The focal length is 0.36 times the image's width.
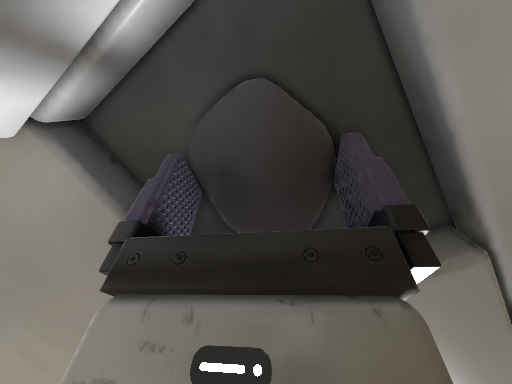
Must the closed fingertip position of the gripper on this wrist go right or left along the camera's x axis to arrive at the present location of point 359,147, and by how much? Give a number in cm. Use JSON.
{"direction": "right", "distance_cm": 4.8}

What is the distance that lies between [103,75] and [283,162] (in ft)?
0.406

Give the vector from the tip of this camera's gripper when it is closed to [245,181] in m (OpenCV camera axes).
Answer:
(-0.011, 0.009, 0.013)

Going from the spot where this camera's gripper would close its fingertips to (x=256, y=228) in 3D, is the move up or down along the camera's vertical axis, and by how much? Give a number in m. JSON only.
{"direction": "down", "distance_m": 0.046}

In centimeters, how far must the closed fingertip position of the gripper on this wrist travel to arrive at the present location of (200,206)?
7.6

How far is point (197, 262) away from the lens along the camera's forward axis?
6.5 cm

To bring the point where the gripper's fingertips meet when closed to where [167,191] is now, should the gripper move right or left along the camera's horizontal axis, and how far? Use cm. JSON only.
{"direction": "left", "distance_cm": 5.1}

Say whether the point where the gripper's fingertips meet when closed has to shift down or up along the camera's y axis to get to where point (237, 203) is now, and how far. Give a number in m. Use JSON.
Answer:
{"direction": "down", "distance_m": 0.025}

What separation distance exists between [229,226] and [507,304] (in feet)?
0.711

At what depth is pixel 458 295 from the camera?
141 millimetres

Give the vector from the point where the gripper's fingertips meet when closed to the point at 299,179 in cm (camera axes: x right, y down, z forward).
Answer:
(2.7, 0.7, 0.8)

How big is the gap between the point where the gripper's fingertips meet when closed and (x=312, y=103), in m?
0.055

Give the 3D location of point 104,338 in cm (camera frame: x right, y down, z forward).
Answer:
(-4.2, 4.0, 5.5)

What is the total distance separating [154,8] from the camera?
0.334 feet

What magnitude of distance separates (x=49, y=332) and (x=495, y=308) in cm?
42.4

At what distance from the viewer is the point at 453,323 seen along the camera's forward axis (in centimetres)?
15.2

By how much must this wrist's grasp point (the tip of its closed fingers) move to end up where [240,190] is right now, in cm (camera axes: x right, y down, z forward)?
(-1.5, 1.5, 1.6)

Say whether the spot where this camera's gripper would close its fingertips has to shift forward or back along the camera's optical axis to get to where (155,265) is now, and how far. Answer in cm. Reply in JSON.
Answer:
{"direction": "back", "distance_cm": 6.3}

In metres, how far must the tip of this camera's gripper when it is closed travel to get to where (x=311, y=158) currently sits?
0.034

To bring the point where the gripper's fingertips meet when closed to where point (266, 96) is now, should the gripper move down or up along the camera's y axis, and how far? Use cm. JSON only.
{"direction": "up", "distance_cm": 4.3}
